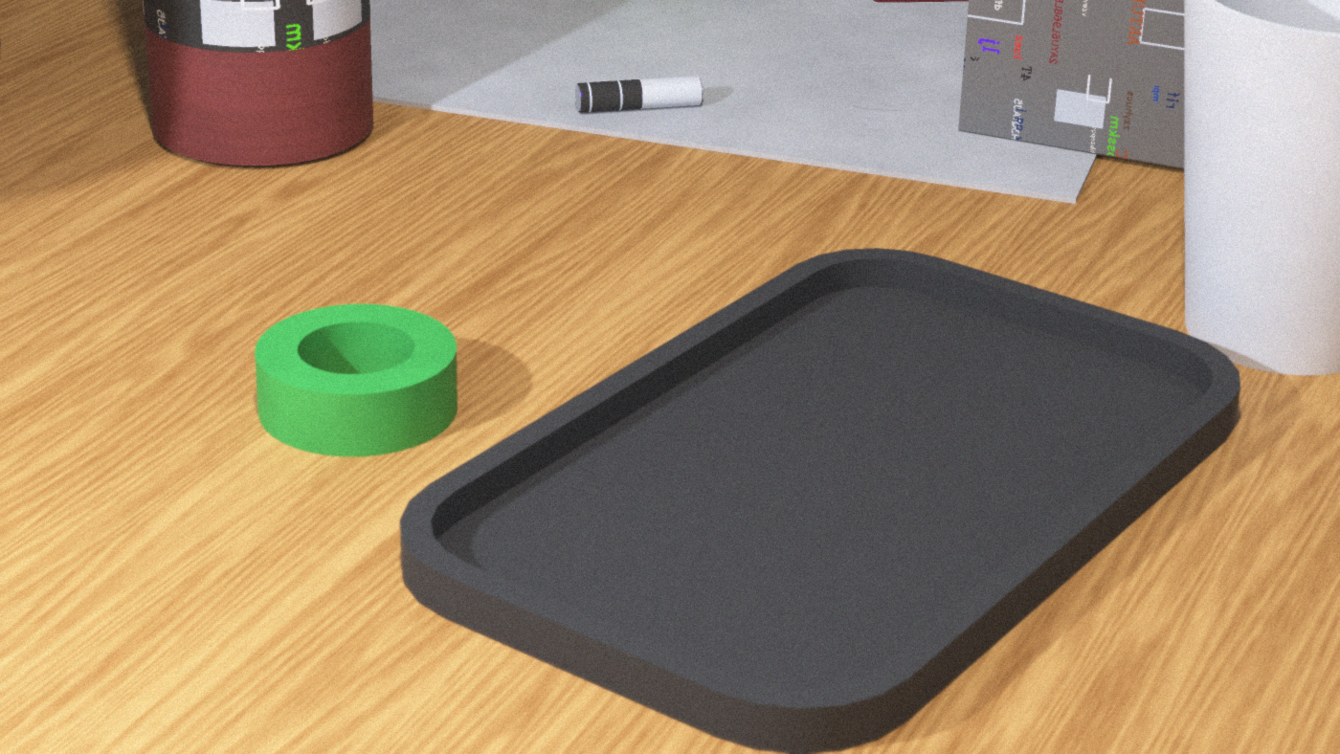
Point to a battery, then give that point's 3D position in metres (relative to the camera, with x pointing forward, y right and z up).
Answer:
(638, 94), at (0.911, -0.011, 0.100)

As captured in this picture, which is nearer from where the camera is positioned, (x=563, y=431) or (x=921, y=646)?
(x=921, y=646)

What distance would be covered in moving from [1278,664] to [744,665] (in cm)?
12.8

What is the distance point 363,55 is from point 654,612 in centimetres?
31.7

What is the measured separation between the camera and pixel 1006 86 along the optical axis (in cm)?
89.2

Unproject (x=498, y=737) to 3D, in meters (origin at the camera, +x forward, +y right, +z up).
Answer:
(0.582, -0.039, -0.081)

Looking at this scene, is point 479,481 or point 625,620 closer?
point 625,620

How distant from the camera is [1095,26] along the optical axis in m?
0.870

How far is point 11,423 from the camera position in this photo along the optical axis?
2.317 feet

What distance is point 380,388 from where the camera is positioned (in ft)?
2.259

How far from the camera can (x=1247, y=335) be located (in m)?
0.749

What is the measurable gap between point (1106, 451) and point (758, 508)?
0.102m

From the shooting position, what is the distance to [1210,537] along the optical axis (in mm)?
668

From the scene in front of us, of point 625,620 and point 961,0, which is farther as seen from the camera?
point 961,0

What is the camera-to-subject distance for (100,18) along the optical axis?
3.258 feet

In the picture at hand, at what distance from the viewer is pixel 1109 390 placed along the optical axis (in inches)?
28.83

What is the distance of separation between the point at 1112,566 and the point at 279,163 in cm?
34.3

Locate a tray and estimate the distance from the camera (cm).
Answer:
(820, 495), 67.6 cm

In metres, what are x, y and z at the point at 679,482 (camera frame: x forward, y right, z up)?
(0.680, 0.002, -0.028)
